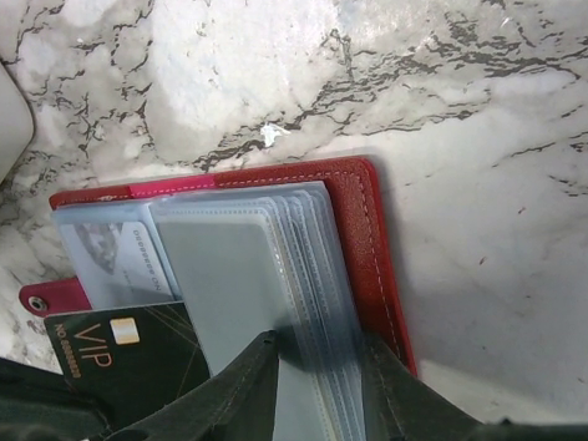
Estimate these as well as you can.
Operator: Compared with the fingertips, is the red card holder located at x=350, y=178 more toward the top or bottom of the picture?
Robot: Top.
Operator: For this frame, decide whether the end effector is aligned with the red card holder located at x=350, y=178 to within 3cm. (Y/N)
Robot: N.
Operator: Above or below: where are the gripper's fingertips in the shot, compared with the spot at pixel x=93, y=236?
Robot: Below.
